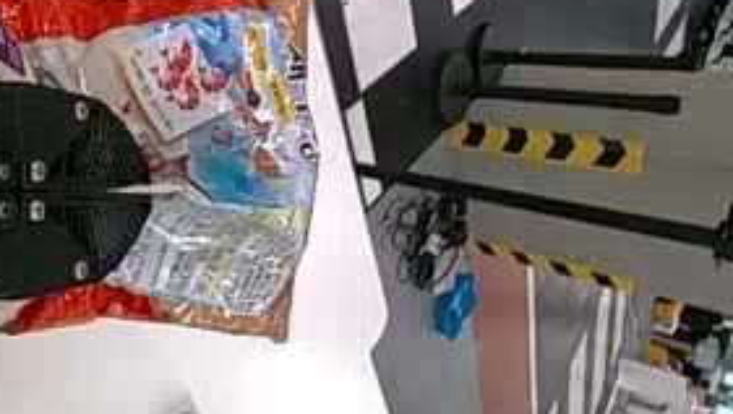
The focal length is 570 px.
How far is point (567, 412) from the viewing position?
6.255 m

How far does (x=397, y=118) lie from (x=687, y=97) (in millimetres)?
1307

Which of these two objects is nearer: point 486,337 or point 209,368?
point 209,368

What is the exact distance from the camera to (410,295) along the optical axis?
8.578 ft

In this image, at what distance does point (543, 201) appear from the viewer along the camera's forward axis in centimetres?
160.5

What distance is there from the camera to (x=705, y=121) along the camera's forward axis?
2353 mm

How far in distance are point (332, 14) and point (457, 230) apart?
4.420 feet

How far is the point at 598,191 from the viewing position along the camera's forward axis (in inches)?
93.11

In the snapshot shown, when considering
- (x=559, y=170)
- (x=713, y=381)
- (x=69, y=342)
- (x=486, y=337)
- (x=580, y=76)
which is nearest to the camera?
(x=69, y=342)

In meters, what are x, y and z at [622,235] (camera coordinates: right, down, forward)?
(1.050, 0.117, 2.415)

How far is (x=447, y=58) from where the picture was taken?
2.456 m

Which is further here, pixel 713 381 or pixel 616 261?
pixel 713 381

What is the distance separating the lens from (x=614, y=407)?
9.281 metres

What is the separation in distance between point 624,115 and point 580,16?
173.8cm

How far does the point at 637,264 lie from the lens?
8.039 feet

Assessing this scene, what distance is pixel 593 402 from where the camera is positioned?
7.474 m

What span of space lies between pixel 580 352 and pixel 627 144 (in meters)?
4.470

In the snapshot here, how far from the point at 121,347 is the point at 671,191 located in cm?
220.3

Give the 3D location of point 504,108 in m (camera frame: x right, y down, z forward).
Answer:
(0.646, -0.470, 2.710)

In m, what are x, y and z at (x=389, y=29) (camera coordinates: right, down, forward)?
(0.083, -0.651, 2.064)

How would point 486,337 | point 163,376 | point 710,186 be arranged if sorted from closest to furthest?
point 163,376
point 710,186
point 486,337

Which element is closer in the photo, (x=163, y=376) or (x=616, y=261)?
(x=163, y=376)

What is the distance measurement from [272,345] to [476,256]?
104.69 inches
